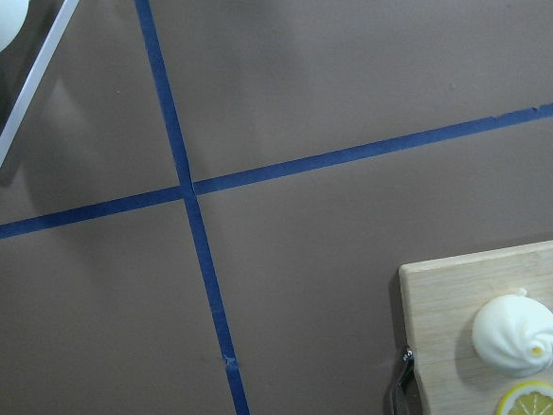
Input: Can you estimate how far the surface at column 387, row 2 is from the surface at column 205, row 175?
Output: 184 millimetres
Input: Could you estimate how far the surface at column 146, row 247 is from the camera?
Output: 331 millimetres from the camera.
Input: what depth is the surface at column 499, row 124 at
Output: 328 millimetres from the camera.
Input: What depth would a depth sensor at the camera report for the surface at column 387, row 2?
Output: Maybe 317 millimetres.
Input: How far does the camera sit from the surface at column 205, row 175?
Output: Roughly 327 millimetres from the viewpoint.
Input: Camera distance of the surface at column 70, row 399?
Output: It's about 342 millimetres away.
